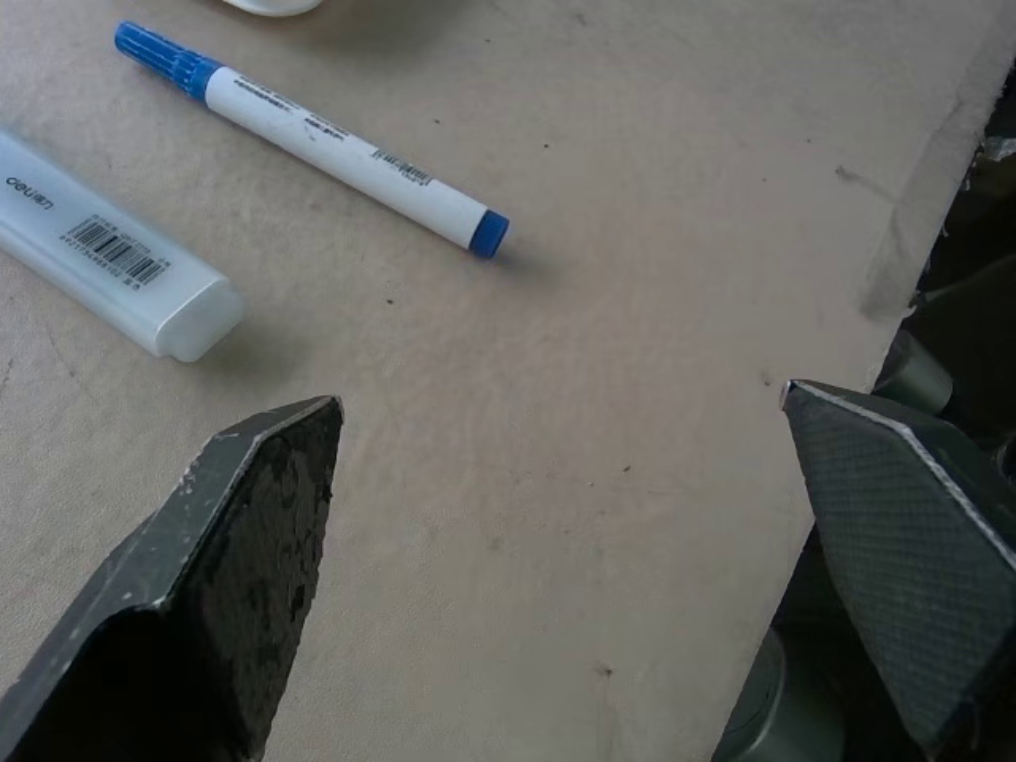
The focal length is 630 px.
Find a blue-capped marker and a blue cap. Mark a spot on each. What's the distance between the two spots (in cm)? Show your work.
Blue-capped marker: at (234, 96), depth ≈ 17.9 cm
Blue cap: at (161, 54), depth ≈ 18.2 cm
Offset across the image ≈ 2.7 cm
Depth offset = 18.2 - 17.9 = 0.3 cm
Straight-line distance = sqrt(offset across the image^2 + depth offset^2) = sqrt(2.7^2 + 0.3^2) = 2.7 cm
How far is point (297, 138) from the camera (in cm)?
17.8
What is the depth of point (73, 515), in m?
0.14
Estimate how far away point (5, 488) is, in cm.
13.4
